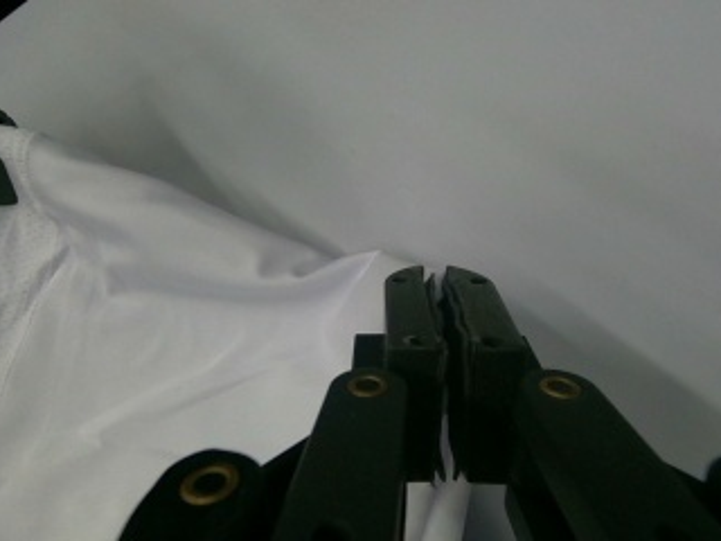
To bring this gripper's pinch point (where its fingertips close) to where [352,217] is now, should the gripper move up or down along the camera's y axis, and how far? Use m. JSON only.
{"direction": "up", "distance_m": 0.026}

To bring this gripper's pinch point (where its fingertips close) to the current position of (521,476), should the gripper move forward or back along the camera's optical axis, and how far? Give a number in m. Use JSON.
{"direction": "back", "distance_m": 0.046}

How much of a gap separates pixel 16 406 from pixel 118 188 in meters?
0.095

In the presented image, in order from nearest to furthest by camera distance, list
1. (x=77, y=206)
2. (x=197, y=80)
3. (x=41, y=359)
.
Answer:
(x=77, y=206), (x=41, y=359), (x=197, y=80)

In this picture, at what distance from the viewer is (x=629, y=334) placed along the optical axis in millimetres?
124

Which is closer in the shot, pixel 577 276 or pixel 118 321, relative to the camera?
pixel 577 276

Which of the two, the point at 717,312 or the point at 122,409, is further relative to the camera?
the point at 122,409

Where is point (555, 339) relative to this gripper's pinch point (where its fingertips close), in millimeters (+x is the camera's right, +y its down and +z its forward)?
(39, 12, 19)

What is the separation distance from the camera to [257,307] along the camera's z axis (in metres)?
0.163

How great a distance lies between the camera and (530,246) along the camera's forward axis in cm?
14.6

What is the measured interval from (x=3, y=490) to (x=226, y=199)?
0.436ft

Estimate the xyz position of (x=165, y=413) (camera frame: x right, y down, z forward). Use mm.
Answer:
(-67, 49, 171)

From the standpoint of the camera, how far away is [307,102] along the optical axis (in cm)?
21.6

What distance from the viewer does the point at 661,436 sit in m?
0.111

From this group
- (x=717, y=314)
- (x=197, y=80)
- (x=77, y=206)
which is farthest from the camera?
(x=197, y=80)

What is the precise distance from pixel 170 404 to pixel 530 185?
0.465ft

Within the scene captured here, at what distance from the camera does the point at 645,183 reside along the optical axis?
5.51 inches

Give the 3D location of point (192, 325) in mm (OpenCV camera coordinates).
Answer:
(-57, 19, 169)

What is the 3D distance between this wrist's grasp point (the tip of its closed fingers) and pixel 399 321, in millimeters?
31

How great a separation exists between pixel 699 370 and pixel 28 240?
0.209m

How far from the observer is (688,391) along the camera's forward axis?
0.371 ft

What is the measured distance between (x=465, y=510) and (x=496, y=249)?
0.266 ft

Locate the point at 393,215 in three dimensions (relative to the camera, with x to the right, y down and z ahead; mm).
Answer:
(12, -19, 172)

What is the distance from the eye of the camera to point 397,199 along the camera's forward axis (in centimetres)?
17.4

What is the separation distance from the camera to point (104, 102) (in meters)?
0.295

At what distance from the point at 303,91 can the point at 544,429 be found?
0.196m
